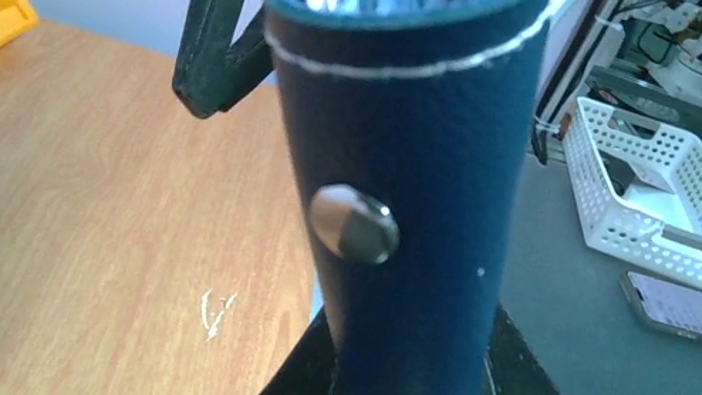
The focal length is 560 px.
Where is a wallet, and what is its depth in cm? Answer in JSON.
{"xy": [408, 66], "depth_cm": 4.0}
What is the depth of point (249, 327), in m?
0.433
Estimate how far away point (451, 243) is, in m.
0.049
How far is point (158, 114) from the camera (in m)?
0.603
